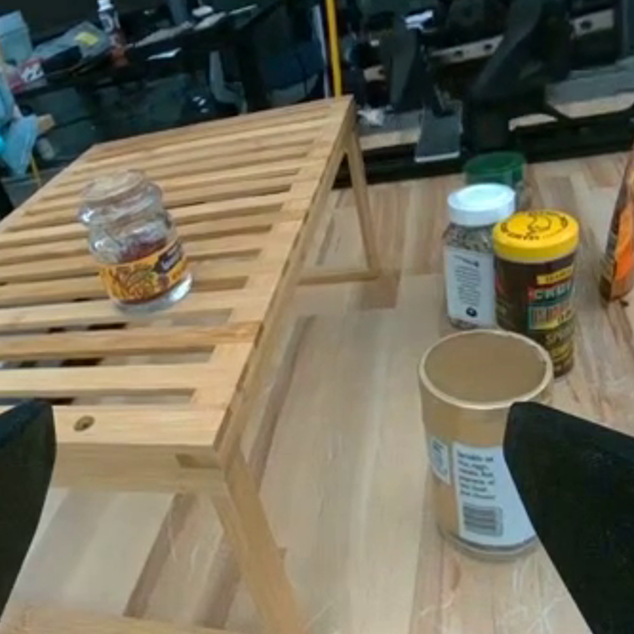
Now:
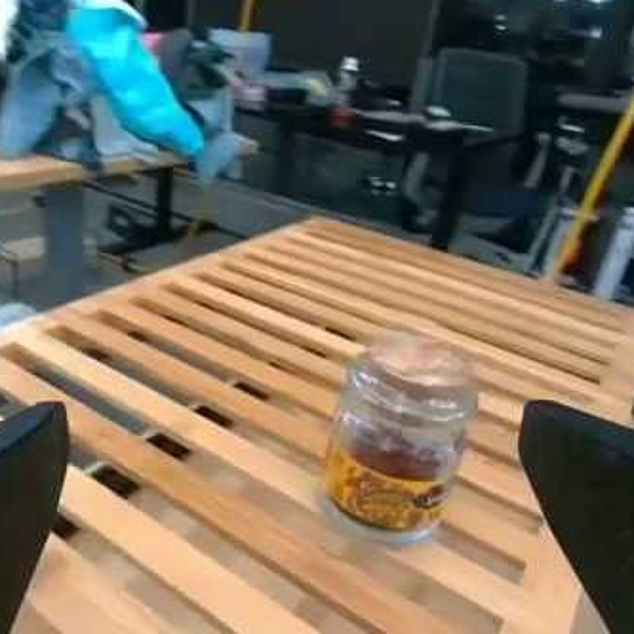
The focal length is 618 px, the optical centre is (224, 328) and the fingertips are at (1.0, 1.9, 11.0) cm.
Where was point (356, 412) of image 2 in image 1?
[99, 236]
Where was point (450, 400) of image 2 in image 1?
[138, 194]
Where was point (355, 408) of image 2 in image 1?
[97, 235]
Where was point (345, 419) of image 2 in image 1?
[96, 246]
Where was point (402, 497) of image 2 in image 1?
[145, 271]
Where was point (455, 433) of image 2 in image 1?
[159, 213]
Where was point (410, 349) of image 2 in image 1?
[109, 180]
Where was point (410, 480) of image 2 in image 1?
[144, 258]
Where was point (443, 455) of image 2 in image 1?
[157, 231]
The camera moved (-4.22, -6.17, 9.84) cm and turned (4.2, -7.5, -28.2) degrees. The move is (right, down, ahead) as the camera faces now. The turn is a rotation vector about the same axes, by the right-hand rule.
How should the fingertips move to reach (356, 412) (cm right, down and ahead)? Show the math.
Same point in image 1: (99, 236)
Lens distortion: small
With the camera's turn undone = (99, 236) rotated by (-4.2, 7.5, 28.2) degrees = (225, 253)
Parallax in y = 253 - 412 = -159 px
Pixels from centre = 253 - 328 = -75 px
Depth = (focal length * move down - pixels from centre * move ahead) / parallax = (618 * (-6.17) - (-75) * 9.84) / (-159) = (-3813.06 - (-738)) / (-159) = -3075.06 / (-159) = 19.3 cm
Right of the camera = (x - centre x) * depth / focal length = (356 - 224) * 19.3 / 618 = 4.1 cm
Down from the camera = (y - centre y) * depth / focal length = (412 - 328) * 19.3 / 618 = 2.6 cm
From the fingertips = (right, down, depth) - fingertips = (4.1, 2.6, 19.3) - (1.0, 1.9, 11.0) = (3.1, 0.7, 8.3) cm
Is that point where the fingertips would close? no
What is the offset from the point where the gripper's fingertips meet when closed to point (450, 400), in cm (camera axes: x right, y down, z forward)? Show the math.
Same point in image 1: (138, 194)
Lens distortion: small
With the camera's turn undone = (138, 194) rotated by (-4.2, 7.5, 28.2) degrees = (278, 235)
Parallax in x = 278 - 450 = -172 px
Pixels from centre = 278 - 224 = 54 px
Depth = (focal length * move right - pixels from centre * move ahead) / parallax = (618 * (-4.22) - 54 * 9.84) / (-172) = (-2607.96 - 531.36) / (-172) = -3139.32 / (-172) = 18.3 cm
Right of the camera = (x - centre x) * depth / focal length = (450 - 224) * 18.3 / 618 = 6.7 cm
Down from the camera = (y - centre y) * depth / focal length = (400 - 328) * 18.3 / 618 = 2.1 cm
From the fingertips = (right, down, depth) - fingertips = (6.7, 2.1, 18.3) - (1.0, 1.9, 11.0) = (5.7, 0.2, 7.3) cm
Is that point where the fingertips would close? no
